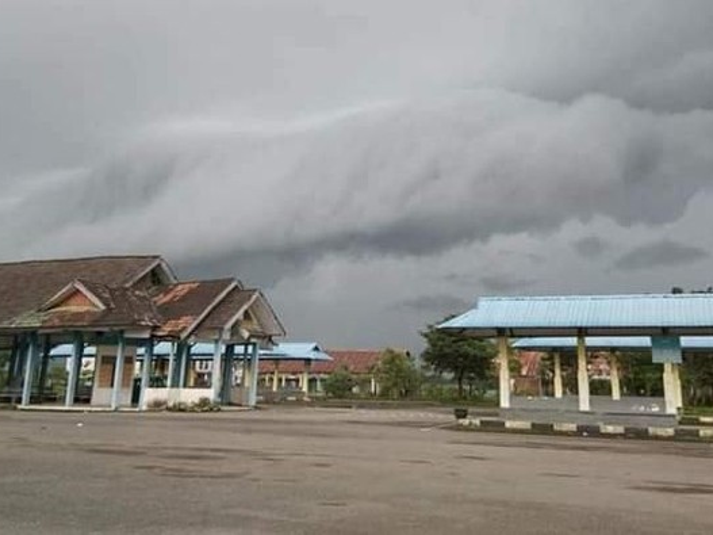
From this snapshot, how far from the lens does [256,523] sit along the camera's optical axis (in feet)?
22.8

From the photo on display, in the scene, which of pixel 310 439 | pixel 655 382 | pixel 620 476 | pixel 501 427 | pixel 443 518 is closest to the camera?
pixel 443 518

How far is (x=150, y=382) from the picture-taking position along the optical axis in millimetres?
40018

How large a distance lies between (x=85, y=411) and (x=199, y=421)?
8.83 m

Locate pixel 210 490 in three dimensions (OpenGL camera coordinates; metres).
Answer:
(-1.74, -2.67, -8.93)

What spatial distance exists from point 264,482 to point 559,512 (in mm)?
3808

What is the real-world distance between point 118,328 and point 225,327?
5.00 metres

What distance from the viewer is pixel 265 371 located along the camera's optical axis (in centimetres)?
7728

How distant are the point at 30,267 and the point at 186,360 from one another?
11510 mm

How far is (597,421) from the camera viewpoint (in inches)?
968

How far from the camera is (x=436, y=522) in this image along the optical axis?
7.22 m

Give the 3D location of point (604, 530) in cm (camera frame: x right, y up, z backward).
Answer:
(236, -250, -705)

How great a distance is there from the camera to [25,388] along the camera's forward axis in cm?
3484

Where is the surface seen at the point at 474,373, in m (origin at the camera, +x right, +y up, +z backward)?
(8.93, -8.01, -56.37)

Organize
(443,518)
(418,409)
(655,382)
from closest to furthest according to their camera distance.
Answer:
(443,518) < (418,409) < (655,382)

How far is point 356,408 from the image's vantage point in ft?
141

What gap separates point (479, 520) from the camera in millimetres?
7361

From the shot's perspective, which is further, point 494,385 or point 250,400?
point 494,385

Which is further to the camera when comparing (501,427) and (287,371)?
(287,371)

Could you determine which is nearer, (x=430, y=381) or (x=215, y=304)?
(x=215, y=304)

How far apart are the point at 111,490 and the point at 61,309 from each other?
94.3 feet

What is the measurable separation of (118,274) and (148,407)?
8.27 meters

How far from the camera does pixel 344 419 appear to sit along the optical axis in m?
29.1
